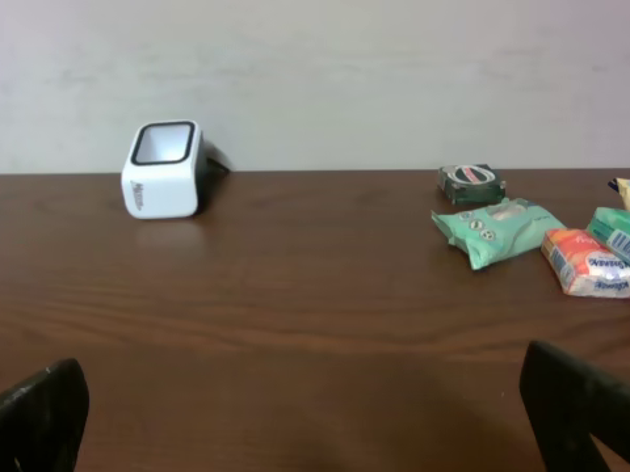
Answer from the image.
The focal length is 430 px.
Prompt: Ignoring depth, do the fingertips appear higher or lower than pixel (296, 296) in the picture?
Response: Lower

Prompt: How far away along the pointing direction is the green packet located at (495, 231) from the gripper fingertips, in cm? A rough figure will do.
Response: About 29 centimeters

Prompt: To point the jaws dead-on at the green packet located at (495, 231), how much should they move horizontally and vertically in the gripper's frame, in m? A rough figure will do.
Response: Right 0.18 meters, then down 0.09 meters

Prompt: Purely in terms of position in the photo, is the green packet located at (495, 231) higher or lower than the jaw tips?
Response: Higher

